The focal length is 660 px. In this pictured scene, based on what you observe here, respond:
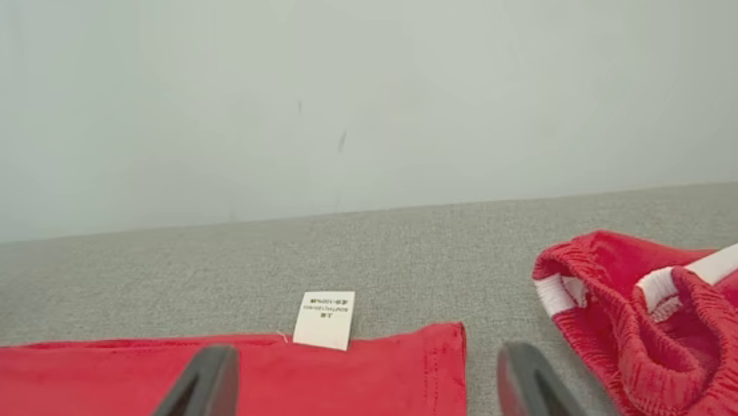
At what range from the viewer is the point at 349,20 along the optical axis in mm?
552

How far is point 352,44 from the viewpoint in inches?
22.07

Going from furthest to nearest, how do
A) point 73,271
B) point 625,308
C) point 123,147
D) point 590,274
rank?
point 123,147, point 73,271, point 590,274, point 625,308

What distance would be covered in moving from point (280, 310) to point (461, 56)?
0.307 metres

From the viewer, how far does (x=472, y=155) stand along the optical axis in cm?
59.5

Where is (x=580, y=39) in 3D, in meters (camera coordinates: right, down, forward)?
(0.171, -0.134, 0.545)

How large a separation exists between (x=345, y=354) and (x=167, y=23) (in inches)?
14.91

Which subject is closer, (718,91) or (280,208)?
(718,91)

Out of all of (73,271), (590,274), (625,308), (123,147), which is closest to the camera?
(625,308)

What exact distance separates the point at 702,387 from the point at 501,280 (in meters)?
0.145

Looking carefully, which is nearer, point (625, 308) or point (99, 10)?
point (625, 308)

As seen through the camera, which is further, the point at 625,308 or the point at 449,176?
the point at 449,176

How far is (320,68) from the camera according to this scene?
57.2 cm

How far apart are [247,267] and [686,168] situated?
1.352ft

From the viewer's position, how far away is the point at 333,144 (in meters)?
0.601

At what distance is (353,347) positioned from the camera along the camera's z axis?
0.298 m

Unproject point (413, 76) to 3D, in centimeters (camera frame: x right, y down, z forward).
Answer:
(3.8, -10.8, 56.9)

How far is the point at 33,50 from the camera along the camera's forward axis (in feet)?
1.909

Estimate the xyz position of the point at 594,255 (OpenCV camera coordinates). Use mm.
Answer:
(98, 21, 281)

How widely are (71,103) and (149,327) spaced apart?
0.342 m

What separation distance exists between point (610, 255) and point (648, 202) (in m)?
0.164

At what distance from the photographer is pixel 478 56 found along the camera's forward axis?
1.826 feet

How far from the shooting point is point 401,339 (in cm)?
29.7
